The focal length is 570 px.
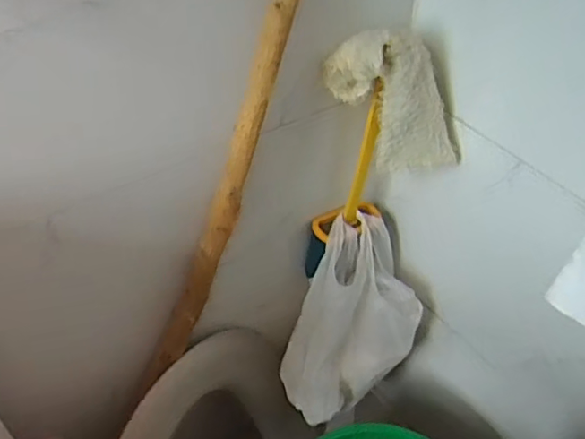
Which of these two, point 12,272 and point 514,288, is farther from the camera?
point 514,288

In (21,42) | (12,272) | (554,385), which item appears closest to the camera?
(21,42)

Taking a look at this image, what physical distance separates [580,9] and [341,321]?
17.51 inches

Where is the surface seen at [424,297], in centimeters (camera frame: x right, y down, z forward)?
(19.1, 11.4, 82.3)

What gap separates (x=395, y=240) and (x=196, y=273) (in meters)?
0.318

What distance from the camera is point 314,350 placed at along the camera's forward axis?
748 millimetres

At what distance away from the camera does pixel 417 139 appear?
0.609 meters

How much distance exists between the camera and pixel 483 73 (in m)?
0.641

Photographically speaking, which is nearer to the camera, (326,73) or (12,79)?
(12,79)

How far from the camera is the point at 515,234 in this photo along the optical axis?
2.135 ft

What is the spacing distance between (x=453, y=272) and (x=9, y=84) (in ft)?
1.895

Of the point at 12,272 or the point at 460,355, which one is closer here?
the point at 12,272

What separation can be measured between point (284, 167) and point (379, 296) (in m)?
0.212

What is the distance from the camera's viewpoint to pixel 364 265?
0.744 meters

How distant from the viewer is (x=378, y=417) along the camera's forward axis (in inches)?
41.31

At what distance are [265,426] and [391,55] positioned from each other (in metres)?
0.596

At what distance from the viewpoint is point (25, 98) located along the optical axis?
421 mm

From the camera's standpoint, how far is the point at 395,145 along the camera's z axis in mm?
609

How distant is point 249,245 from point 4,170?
1.303 feet

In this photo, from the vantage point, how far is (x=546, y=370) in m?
0.690

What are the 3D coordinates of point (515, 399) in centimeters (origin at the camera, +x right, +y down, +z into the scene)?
(29.5, 23.7, 75.0)

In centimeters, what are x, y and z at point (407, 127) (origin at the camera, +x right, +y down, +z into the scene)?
(12.0, -9.6, 59.4)

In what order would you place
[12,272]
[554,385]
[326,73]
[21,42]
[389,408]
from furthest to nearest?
[389,408]
[554,385]
[326,73]
[12,272]
[21,42]
